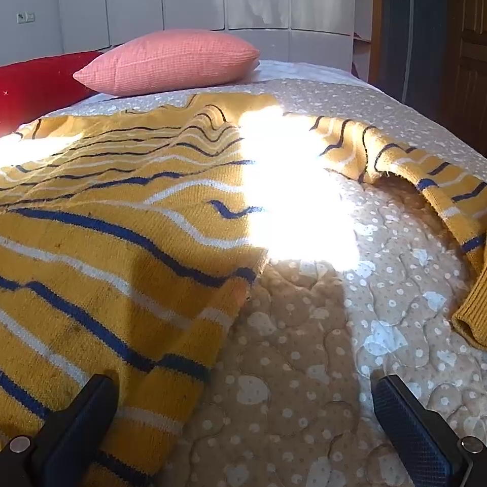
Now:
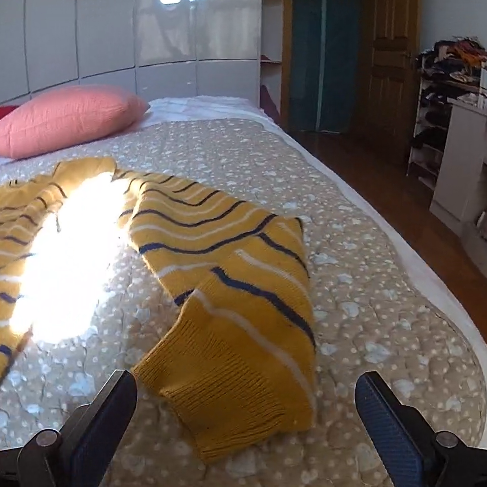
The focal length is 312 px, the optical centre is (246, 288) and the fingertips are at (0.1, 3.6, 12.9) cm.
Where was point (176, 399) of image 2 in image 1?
out of view
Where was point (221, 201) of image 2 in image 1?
[425, 157]
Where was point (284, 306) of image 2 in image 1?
out of view
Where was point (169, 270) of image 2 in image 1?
[454, 210]
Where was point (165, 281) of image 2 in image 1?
[452, 221]
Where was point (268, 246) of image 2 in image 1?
out of view
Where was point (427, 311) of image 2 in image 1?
out of view
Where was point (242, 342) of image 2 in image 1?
out of view
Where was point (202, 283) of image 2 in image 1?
out of view
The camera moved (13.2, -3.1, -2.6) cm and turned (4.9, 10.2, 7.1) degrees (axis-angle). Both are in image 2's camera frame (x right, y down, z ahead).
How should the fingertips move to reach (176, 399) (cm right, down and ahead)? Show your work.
In image 1: out of view, so can't triangulate
Depth ≈ 13.4 cm
Right of the camera ≈ -3.2 cm
Down from the camera ≈ 5.1 cm
From the fingertips = (right, down, depth) − fingertips = (-3.2, 5.1, 13.4) − (0.1, 3.6, 12.9) = (-3.3, 1.5, 0.5) cm
If I closed now, would that point be between the fingertips? maybe
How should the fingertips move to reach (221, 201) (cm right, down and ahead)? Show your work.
In image 1: (425, 157)
Lens distortion: too large to triangulate
Depth ≈ 29.8 cm
Right of the camera ≈ -2.4 cm
Down from the camera ≈ -8.5 cm
From the fingertips = (right, down, depth) − fingertips = (-2.4, -8.5, 29.8) − (0.1, 3.6, 12.9) = (-2.5, -12.1, 16.9) cm
If I closed now, would that point be between the fingertips? no
